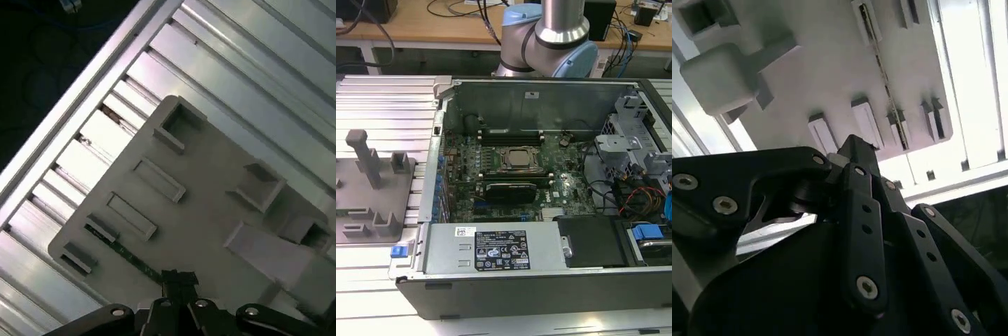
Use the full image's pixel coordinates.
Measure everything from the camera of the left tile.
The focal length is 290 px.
Looking through the camera, the grey fixture plate @ (204, 213) is about 29.5 centimetres away.
From the lens, the surface at (327, 120) is about 31.9 centimetres away.
The straight-line distance between the surface at (33, 332) and the grey fixture plate @ (204, 213) is 21.5 centimetres.
In camera coordinates, the surface at (91, 85) has a depth of 30.8 centimetres.
The estimated depth of the surface at (33, 332) from the camera is 28.5 centimetres.
The photo places the surface at (154, 150) at a depth of 29.6 centimetres.
The camera is separated from the surface at (300, 212) by 30.1 centimetres.
